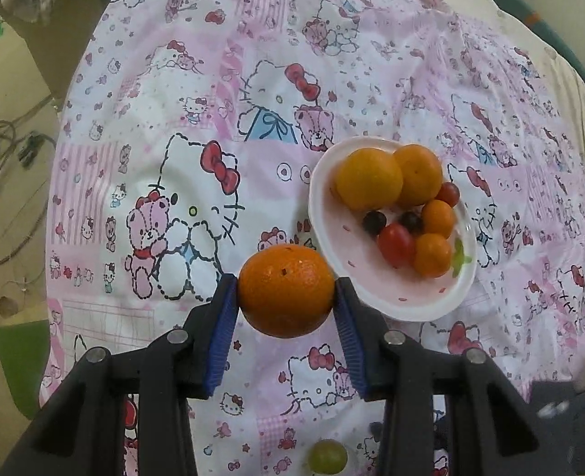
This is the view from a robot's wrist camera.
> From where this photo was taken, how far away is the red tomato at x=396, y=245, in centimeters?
24.1cm
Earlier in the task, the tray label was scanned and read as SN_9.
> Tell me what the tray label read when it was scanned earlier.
It read SN_9.
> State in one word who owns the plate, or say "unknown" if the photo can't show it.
Unknown
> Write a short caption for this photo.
A gripper holds an orange fruit near a plate of fruit.
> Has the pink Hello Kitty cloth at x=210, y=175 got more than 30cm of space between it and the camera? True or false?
False
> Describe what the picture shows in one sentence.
A black gripper holds a round orange fruit above a cartoon-print cloth, next to a white plate of assorted round fruits.
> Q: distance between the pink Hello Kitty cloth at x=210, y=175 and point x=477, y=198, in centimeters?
31.1cm
